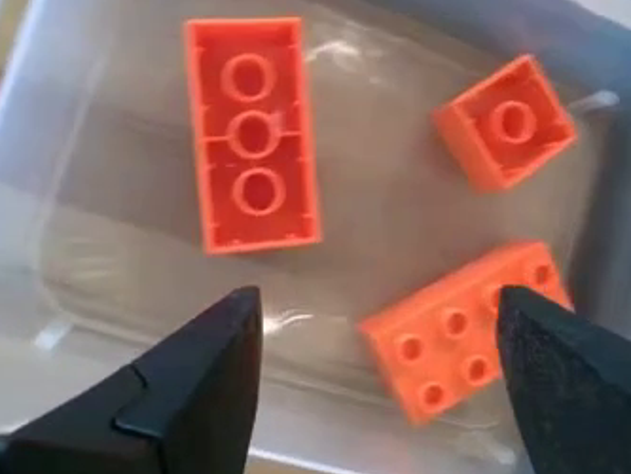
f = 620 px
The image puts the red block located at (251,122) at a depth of 174 millimeters.
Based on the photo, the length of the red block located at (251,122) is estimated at 65 millimeters.
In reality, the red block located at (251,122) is 32 millimeters wide.
